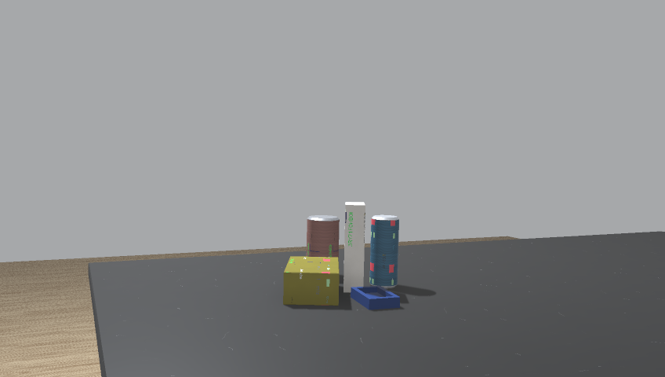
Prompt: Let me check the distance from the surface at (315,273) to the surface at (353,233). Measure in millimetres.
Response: 124

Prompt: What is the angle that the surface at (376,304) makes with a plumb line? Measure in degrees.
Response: 0

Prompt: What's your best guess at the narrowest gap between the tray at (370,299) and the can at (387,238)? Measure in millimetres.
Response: 51

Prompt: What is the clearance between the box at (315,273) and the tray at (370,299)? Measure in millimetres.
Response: 22

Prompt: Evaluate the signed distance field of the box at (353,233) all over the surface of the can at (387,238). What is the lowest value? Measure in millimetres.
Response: 14

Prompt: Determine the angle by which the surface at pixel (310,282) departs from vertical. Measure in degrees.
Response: 0

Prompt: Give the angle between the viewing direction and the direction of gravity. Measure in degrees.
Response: 87

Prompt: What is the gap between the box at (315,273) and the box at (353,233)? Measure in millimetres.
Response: 10

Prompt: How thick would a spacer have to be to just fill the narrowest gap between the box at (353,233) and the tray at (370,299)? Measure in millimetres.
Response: 22

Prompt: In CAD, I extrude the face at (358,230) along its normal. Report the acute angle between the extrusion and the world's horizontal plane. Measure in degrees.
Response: 0

